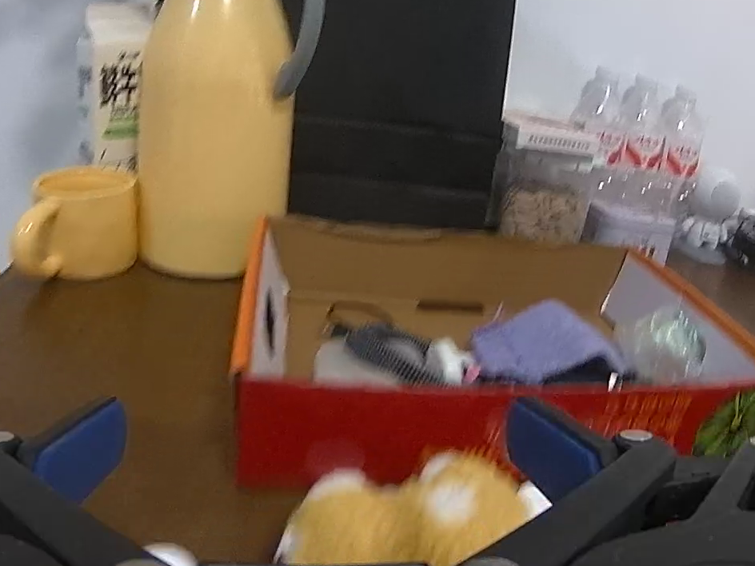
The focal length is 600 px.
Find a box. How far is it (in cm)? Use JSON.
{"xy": [438, 284], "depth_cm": 48.9}
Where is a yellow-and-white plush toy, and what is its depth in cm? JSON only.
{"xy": [461, 504], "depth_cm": 20.7}
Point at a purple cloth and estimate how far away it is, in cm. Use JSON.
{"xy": [541, 341], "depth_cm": 37.3}
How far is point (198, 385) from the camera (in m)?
0.365
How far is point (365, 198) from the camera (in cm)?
64.0
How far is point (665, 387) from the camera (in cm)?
26.6
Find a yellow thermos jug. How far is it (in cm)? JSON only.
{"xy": [225, 71], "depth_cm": 46.0}
